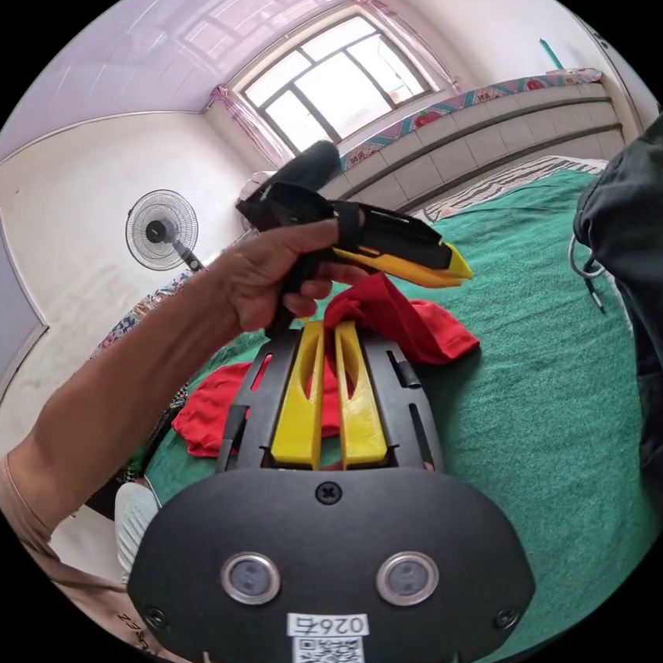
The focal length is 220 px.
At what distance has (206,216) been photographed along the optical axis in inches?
89.98

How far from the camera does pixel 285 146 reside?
299.6 cm

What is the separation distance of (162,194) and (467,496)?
5.938 feet

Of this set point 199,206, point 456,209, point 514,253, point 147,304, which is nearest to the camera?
point 514,253

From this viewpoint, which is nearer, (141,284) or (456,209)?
(456,209)

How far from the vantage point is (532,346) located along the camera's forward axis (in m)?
0.205

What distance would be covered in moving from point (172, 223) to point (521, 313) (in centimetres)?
176.2

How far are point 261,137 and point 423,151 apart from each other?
3200mm

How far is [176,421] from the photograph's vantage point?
74.1cm

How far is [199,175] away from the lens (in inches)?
89.29

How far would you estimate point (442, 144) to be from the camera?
0.967 m

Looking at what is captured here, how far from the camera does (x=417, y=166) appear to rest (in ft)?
3.628

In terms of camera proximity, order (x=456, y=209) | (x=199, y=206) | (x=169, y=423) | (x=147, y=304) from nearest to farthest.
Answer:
(x=456, y=209) < (x=169, y=423) < (x=147, y=304) < (x=199, y=206)

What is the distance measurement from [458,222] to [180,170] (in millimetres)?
3301

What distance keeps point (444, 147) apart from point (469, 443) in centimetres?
160.0

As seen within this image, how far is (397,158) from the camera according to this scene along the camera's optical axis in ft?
3.605

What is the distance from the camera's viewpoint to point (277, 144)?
2.877 meters

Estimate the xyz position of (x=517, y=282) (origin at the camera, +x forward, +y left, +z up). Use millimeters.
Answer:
(277, -303, 78)

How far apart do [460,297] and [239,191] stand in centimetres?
367.7

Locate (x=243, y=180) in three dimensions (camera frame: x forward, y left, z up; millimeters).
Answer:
(2966, 1472, 2478)

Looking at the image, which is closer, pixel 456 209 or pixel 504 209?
pixel 504 209

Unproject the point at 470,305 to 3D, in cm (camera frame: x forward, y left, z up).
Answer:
(31.9, -22.9, 4.2)

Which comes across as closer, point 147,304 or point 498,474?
point 498,474
